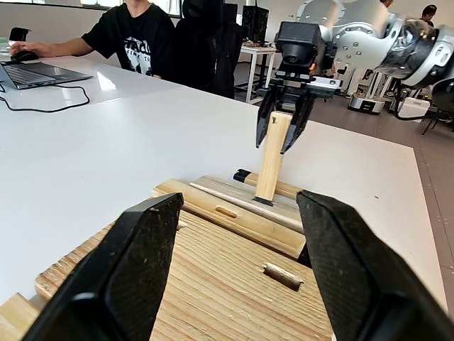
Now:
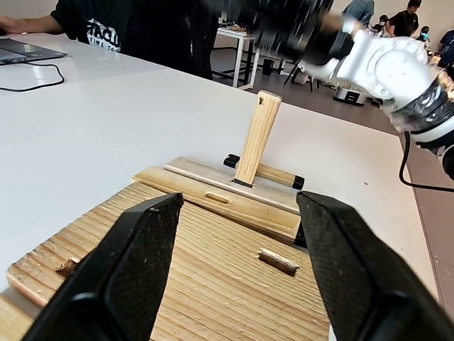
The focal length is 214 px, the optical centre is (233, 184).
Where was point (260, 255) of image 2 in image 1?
[265, 269]
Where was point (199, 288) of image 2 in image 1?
[206, 300]
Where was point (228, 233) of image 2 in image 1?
[234, 247]
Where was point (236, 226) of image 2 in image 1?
[243, 240]
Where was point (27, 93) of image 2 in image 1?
[56, 113]
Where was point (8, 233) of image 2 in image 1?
[37, 244]
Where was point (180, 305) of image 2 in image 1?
[188, 316]
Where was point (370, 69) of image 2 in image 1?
moved
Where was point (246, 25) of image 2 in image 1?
moved
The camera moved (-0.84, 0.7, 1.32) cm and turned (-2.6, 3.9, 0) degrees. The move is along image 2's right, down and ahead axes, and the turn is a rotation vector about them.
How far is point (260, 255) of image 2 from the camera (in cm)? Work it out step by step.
Same point in image 1: (265, 269)
Lens distortion: small
Without the rotation = (265, 269) rotated by (2.6, -3.9, 0) degrees = (250, 257)
Parallax in x = 250 - 260 = -10 px
Pixels from centre = 250 - 233 = 17 px
Depth = (focal length × move right - pixels from centre × move ahead) / parallax = (214 × (-0.84) - 17 × 1.32) / (-10) = (-179.76 - 22.44) / (-10) = -202.2 / (-10) = 20.2 cm
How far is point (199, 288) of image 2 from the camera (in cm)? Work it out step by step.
Same point in image 1: (206, 300)
Lens distortion: small
Without the rotation = (206, 300) rotated by (2.6, -3.9, 0) degrees = (192, 289)
Parallax in x = 192 - 199 = -7 px, too small to triangulate
Estimated depth ≈ 16.6 cm
